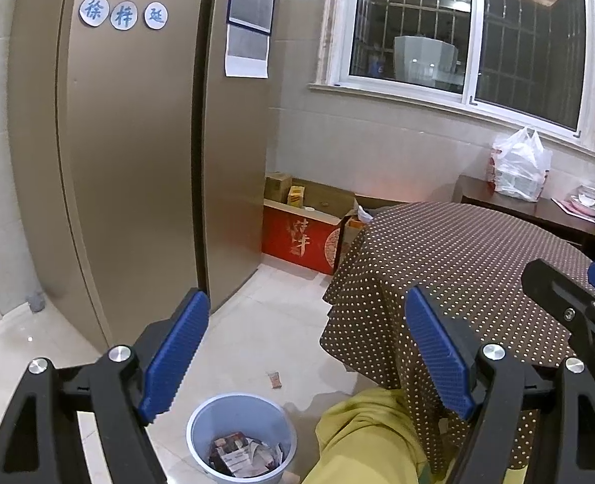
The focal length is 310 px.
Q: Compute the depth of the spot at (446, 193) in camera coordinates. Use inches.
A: Roughly 56.3 in from the viewpoint.
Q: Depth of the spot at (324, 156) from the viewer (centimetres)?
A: Roughly 163.7 cm.
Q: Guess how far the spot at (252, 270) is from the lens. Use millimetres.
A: Looks like 1561 mm.
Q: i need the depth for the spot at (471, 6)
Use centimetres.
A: 107.9 cm or so.
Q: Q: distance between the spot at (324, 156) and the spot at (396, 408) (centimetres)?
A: It's about 141.5 cm.
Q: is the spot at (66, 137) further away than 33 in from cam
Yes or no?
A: No.
